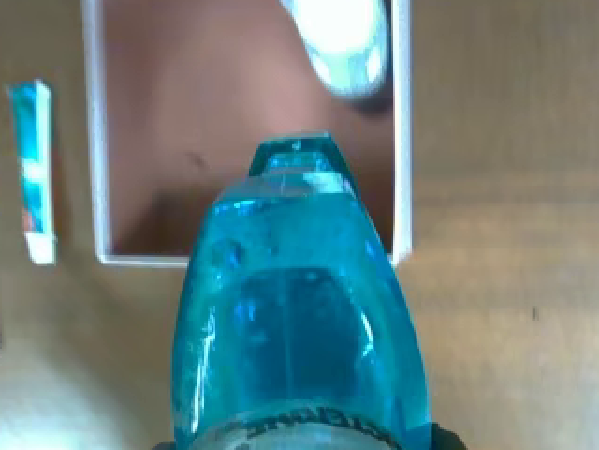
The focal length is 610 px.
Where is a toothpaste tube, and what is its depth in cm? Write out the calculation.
Location: (29, 94)
Endpoints: (29, 81), (36, 263)
Apparent size = √((36 - 29)² + (263 - 81)²) = 182 px
Real size ≈ 15.0 cm
Distance from the camera = focal length · real size / apparent size = 610 · 15.0 / 182 = 50.3 cm
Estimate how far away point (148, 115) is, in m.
0.457
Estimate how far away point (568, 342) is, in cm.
39.6
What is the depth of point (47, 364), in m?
0.527
